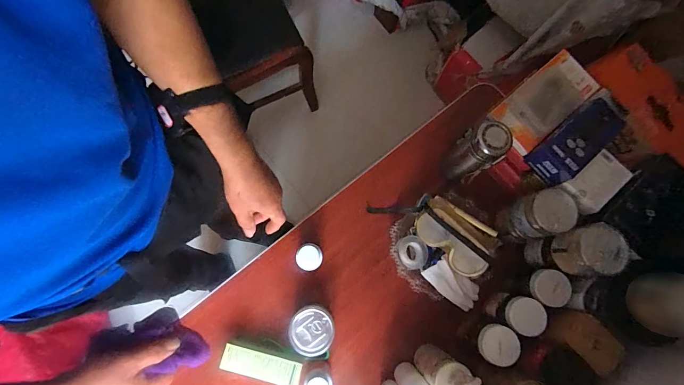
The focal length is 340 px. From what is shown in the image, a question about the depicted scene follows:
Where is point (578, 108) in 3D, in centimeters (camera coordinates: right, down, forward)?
(42.7, -15.1, 61.4)

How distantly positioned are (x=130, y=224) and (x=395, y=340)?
54.4cm

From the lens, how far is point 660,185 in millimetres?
598

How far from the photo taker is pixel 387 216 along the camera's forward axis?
0.732 meters

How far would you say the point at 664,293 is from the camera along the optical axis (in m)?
0.492

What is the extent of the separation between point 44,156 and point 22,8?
0.339 feet

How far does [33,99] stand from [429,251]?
0.627 meters

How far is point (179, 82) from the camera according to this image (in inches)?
15.35

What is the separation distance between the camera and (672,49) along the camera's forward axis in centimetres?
93.7

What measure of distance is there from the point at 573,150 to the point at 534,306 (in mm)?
281

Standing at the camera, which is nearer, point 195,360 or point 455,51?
point 195,360

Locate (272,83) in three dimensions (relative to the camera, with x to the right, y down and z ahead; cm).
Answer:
(-27.4, -42.9, 134.0)

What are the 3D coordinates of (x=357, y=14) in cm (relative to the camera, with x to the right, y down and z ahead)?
(7.8, -91.5, 174.3)

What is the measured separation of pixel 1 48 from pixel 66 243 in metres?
0.184

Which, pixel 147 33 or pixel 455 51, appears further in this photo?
pixel 455 51

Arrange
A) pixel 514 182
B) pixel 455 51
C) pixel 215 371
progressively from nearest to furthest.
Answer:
pixel 215 371 < pixel 514 182 < pixel 455 51

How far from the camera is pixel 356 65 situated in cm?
176.9

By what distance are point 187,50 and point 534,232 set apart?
0.623 meters

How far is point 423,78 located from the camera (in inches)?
64.94

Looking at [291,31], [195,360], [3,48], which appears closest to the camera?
[3,48]

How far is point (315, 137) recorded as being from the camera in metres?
1.697

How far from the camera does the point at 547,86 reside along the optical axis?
0.629m

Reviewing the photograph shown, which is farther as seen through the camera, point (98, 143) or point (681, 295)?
point (681, 295)
